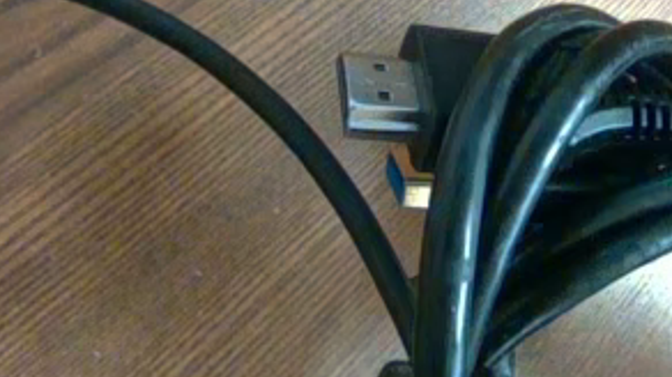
**Verify: the point at (136,178) has smaller depth from the camera than the point at (583,90). (yes/no)**
No

**How far is the point at (37,81) from the point at (242,299) (millimetres)? Leave out the unit.**
69

**Give me the depth of the point at (37,81). In millimetres, please. Leave out the unit.**
178

**dist the point at (104,122) to the point at (199,279) (millimetres)? Leave out the unit.**
43

**Camera-to-point at (378,44) range (millimetres)? Leave out the unit.**
211

**Has the point at (104,122) got more than 80 mm of space between it and the camera? (yes/no)**
Yes

**Check: the point at (199,279) nearer than 100 mm to camera? (yes/no)**
No

**Along the viewing direction, how far away is the point at (242,299) (millimetres)? Leave out the unit.**
193

